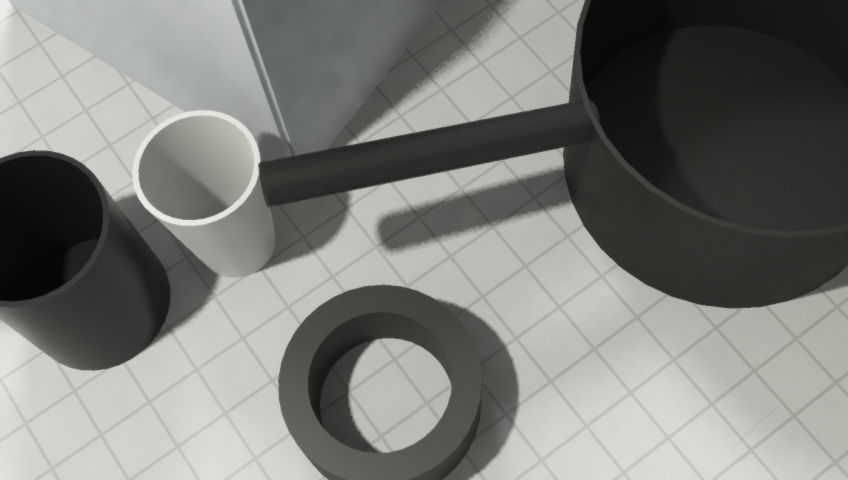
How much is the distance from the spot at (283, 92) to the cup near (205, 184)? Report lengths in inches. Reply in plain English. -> The distance is about 3 in.
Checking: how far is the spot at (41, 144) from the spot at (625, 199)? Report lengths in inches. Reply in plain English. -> About 15 in.
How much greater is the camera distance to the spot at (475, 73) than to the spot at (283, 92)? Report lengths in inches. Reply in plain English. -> 4 in.
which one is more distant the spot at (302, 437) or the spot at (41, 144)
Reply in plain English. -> The spot at (41, 144) is deeper.
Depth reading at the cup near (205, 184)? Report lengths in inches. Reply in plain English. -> The camera is 24 in from the cup near (205, 184).
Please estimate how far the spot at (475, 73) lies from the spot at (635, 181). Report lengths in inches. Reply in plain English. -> About 7 in apart.
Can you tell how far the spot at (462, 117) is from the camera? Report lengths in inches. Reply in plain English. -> I'd estimate 26 in.
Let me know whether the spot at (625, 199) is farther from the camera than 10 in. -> Yes.
